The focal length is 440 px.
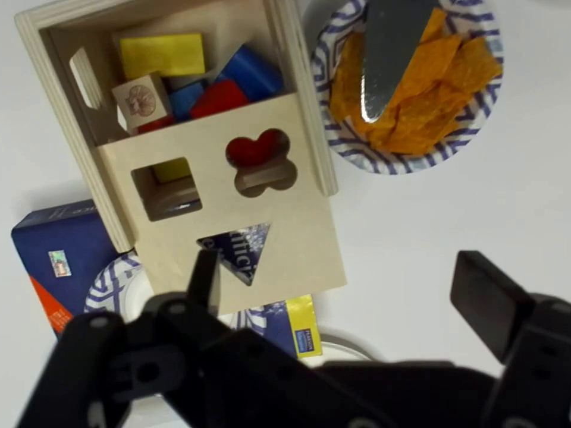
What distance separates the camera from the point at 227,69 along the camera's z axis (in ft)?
1.051

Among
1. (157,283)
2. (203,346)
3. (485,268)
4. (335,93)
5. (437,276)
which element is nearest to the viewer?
(203,346)

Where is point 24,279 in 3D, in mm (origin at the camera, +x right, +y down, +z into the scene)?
(-261, 65, 418)

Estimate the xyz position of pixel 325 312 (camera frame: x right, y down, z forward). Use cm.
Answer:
(4.1, 10.4, 46.1)

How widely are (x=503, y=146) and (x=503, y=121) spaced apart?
23 mm

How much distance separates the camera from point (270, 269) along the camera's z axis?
29.0 cm

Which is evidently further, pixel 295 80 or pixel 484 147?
pixel 484 147

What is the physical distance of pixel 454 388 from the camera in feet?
0.302

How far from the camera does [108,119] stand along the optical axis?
0.273m

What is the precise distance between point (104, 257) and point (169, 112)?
14.4 centimetres

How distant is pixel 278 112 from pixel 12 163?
0.891 ft

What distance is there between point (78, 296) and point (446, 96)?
36.0cm

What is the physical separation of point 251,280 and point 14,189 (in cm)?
25.0

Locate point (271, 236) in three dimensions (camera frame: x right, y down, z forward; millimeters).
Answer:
(-9, 15, 280)

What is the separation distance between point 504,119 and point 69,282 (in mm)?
409

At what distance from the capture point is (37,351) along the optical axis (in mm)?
452

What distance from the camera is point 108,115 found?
27.5 cm

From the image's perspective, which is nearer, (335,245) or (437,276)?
(335,245)

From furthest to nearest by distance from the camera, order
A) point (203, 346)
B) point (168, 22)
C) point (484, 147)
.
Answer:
point (484, 147), point (168, 22), point (203, 346)

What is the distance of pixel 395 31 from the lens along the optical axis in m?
0.333

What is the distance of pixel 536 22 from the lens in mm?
369

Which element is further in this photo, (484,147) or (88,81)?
(484,147)

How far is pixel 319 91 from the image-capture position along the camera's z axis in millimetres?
344
